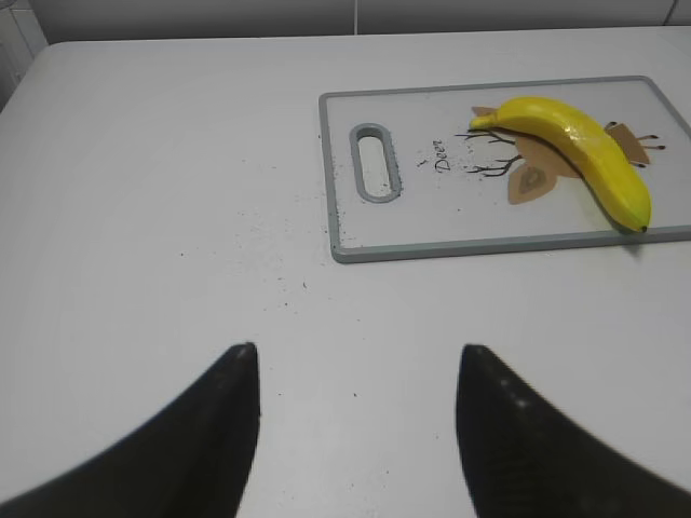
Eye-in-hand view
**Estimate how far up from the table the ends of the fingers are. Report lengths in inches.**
The tool tip's height over the table is 9.0 inches.

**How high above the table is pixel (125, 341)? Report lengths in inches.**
Relative to the table, the height of pixel (125, 341) is 0.0 inches.

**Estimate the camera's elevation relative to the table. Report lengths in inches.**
The lens's height over the table is 13.5 inches.

